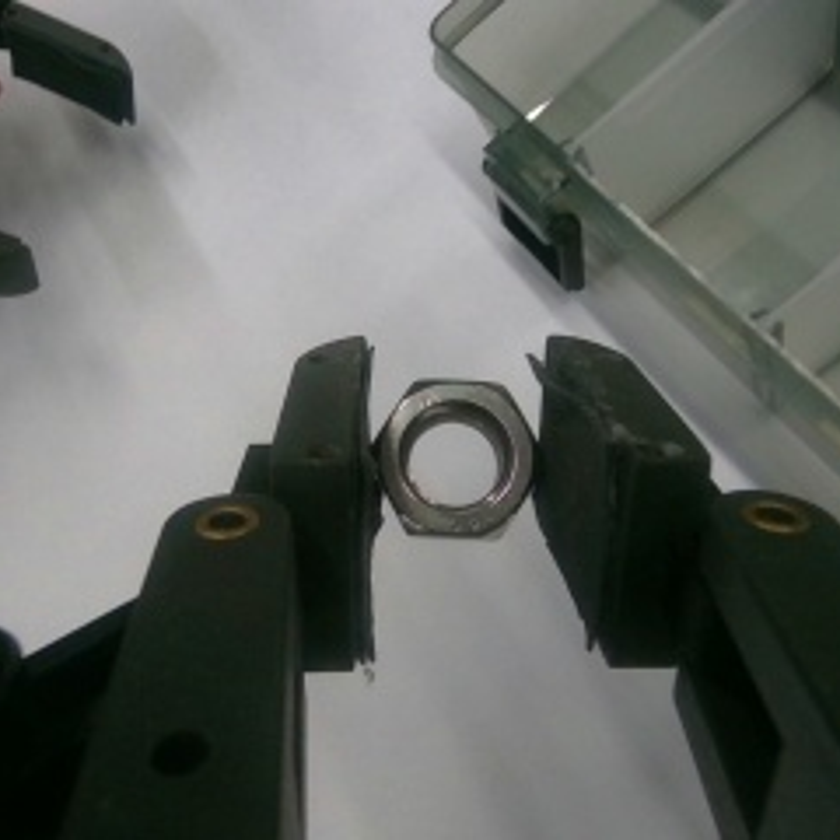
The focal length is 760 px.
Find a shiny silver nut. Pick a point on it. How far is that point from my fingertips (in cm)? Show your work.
Where the fingertips would meet: pixel (461, 463), depth ≈ 11.2 cm
Shiny silver nut: pixel (467, 404), depth ≈ 9.7 cm
Ahead = object depth - fingertip depth = 9.7 - 11.2 = -1.5 cm
Right of the fingertips ≈ 0.0 cm
Down from the fingertips ≈ -0.8 cm
Total distance = √(ahead² + right² + down²) = √((-1.5)² + 0.0² + (-0.8)²) = 1.7 cm
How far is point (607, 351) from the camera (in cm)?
9.9
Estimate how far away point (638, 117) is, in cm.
14.0
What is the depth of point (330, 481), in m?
0.077
